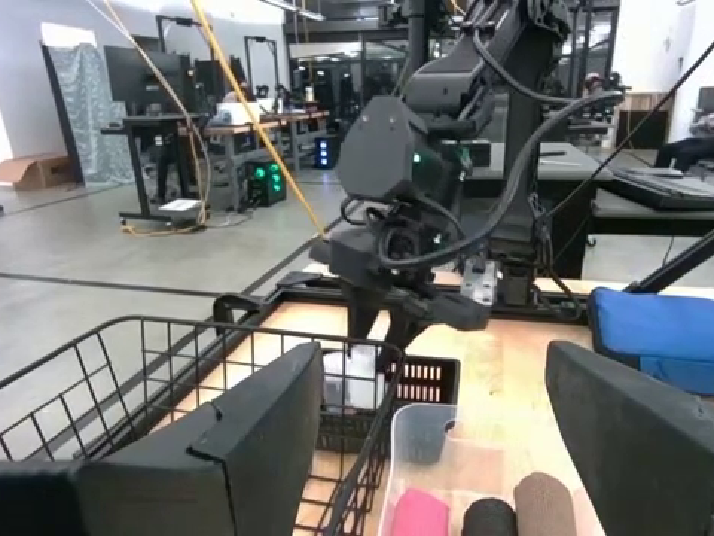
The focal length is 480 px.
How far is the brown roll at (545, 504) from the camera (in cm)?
33.2
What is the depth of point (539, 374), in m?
0.576
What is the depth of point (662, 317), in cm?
57.4
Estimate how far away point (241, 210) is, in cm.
470.1
